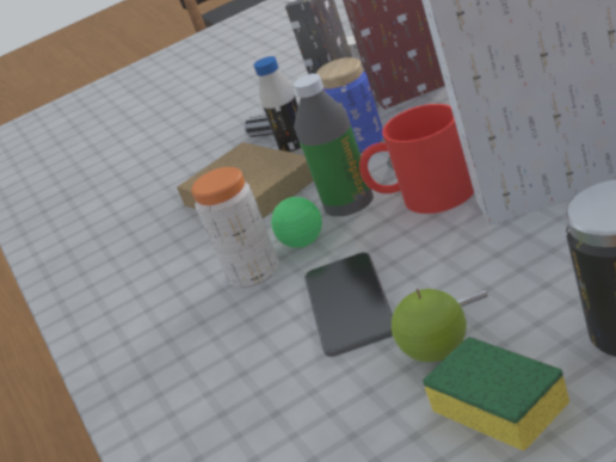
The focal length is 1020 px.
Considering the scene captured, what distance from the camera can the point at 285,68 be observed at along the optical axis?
162.3cm

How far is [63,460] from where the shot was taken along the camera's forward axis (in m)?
2.24

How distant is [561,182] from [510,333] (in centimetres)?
21.2

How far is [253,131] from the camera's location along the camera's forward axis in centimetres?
142.0

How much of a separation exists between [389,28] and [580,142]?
390mm

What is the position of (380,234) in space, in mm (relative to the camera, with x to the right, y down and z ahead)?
(79, 4, 1110)

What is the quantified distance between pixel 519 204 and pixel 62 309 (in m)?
0.54

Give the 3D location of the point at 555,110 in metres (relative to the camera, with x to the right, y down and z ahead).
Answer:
(0.243, -0.118, 1.000)

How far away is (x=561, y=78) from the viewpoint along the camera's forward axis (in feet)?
3.23

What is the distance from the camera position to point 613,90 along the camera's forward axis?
99.5cm

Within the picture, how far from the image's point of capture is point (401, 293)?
1.01m

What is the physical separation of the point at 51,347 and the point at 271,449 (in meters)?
0.36

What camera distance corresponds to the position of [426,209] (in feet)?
3.65

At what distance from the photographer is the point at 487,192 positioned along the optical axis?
1037mm

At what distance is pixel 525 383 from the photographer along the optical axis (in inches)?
31.09

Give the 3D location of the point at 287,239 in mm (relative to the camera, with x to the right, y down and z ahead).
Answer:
(-23, 9, 1113)

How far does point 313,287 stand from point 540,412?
0.33 m

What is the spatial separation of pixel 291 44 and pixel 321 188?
612mm
